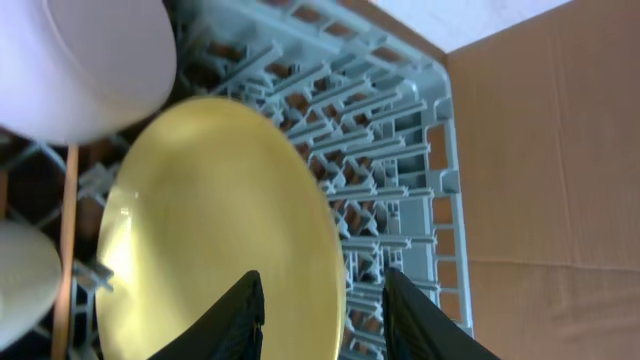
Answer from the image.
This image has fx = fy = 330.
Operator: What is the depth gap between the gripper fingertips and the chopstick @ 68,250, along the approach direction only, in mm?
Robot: 92 mm more.
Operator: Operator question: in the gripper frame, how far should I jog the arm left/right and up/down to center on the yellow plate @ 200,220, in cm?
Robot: It's 6.8 cm left and 2.9 cm down.
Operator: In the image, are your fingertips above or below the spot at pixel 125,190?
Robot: The fingertips appear below the spot at pixel 125,190 in the image.
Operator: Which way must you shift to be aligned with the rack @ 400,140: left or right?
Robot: From what I can see, right.
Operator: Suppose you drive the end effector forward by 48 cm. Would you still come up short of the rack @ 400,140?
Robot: Nope
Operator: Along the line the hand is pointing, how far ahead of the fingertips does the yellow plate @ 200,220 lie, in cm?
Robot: It's 8.8 cm.
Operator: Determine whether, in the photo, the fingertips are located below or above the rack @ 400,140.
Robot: The fingertips appear below the rack @ 400,140 in the photo.
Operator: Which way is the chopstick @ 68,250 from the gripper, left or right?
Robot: Pretty sure it's left.
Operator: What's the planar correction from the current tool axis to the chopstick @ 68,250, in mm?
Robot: It's 157 mm left and 54 mm down.
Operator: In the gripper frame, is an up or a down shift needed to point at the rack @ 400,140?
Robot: Shift down.
